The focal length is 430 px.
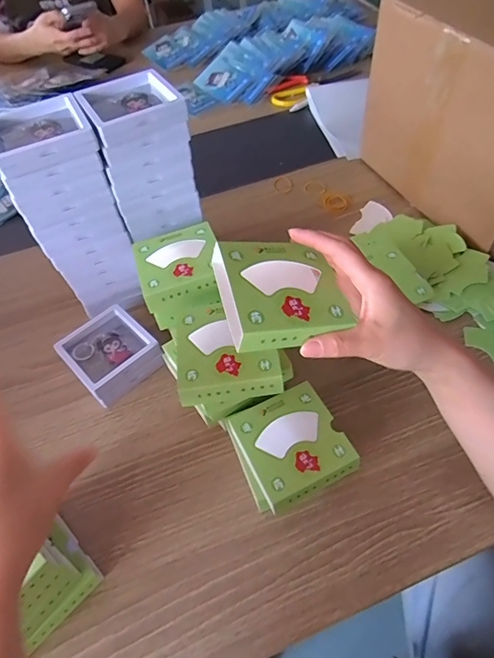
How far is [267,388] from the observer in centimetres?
36.7

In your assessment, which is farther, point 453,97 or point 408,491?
point 453,97

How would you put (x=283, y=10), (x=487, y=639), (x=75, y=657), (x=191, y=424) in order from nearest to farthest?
(x=75, y=657) < (x=191, y=424) < (x=487, y=639) < (x=283, y=10)

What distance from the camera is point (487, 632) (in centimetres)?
51.2

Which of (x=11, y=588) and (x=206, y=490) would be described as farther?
(x=206, y=490)

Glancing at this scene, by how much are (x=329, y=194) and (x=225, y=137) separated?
12.83 inches

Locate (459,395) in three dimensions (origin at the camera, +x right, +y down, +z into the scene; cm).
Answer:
(16.6, 5.2, 33.3)

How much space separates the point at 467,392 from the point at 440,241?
0.30 meters

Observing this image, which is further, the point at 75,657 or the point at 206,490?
the point at 206,490

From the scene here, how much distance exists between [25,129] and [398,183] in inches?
20.20

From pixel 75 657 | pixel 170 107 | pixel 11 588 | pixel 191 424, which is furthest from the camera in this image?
pixel 191 424

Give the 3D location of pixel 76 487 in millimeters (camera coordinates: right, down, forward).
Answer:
(-171, 159, 428)

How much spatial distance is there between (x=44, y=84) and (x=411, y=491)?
39.43 inches

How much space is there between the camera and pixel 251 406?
42.4 centimetres

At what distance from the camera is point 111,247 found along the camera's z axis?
1.598 ft

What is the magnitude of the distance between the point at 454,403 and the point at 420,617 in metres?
0.39

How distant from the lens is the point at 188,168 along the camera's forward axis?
17.88 inches

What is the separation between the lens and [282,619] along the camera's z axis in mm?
352

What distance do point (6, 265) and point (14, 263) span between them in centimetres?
1.3

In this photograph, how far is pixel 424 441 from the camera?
438 mm

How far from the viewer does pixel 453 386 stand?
1.085 feet

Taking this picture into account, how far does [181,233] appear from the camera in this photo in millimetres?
472

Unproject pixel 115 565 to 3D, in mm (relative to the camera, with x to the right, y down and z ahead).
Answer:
(-119, 215, 386)
